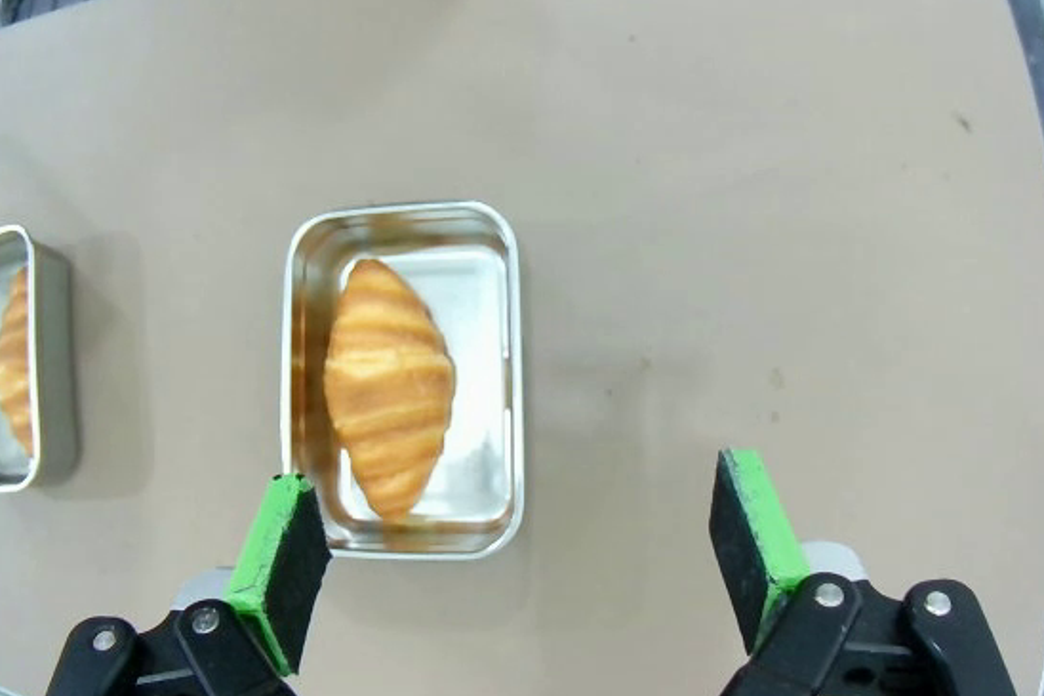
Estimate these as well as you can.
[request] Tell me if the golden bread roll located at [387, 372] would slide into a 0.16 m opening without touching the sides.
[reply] Yes.
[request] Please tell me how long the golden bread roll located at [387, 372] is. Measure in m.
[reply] Around 0.128 m.
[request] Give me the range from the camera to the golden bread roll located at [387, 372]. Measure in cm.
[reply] Around 35.7 cm.
